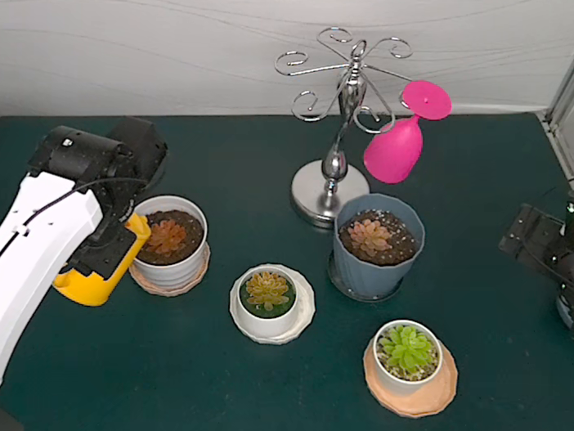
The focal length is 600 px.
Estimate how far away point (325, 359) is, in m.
0.92
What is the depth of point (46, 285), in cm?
50.2
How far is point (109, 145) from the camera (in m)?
0.54
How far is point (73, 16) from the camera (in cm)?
107.8
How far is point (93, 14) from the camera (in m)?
1.07
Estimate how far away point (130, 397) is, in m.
0.88
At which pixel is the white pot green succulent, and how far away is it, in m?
(407, 355), 0.805 m
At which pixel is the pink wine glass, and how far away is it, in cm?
(394, 153), 96.5 cm
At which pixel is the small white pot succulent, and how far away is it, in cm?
(274, 304), 89.6 cm
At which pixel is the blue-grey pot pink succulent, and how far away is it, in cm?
(378, 236), 93.1 cm
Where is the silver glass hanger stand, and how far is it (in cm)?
(329, 190), 109.4 cm
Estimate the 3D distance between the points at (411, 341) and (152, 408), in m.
0.38
